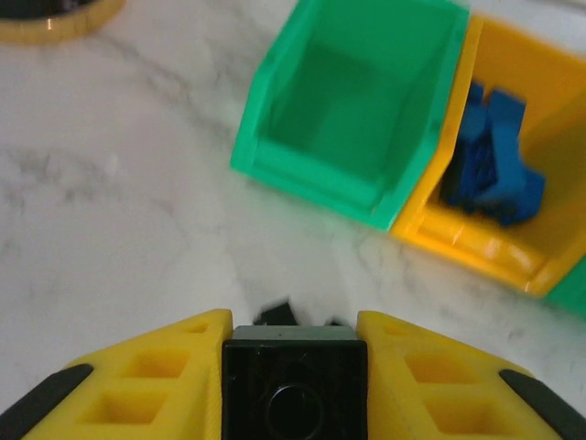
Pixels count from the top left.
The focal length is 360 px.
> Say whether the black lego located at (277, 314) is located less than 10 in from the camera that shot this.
Yep.
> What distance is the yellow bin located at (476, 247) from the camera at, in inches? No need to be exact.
Roughly 10 in from the viewpoint.
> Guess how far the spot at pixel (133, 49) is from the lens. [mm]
It's about 303 mm away.
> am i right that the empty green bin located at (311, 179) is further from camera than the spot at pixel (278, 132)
Nope.
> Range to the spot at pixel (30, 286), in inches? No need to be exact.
Roughly 9 in from the viewpoint.
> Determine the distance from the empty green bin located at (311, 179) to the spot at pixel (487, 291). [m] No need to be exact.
About 0.17 m apart.
